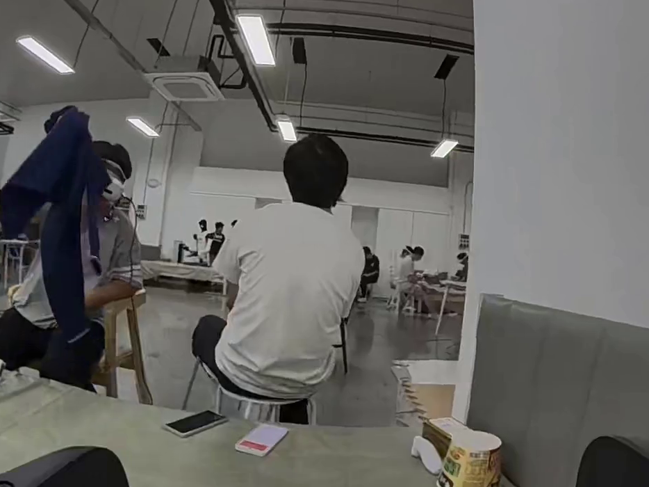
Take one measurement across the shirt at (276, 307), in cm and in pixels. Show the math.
Physical size ~ 59.7 cm
Edge pixels: (250, 391), (308, 205)
Size in the image = sqrt((308 - 250)**2 + (391 - 205)**2) = 195 px
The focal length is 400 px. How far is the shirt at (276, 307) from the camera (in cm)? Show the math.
Depth = focal length * physical size / size in the image = 400 * 59.7 / 195 = 122.5 cm
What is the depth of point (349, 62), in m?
8.100
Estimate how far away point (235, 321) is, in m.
1.135
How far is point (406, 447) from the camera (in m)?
0.881
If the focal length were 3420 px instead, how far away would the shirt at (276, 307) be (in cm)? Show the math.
Depth = focal length * physical size / size in the image = 3420 * 59.7 / 195 = 1047.0 cm
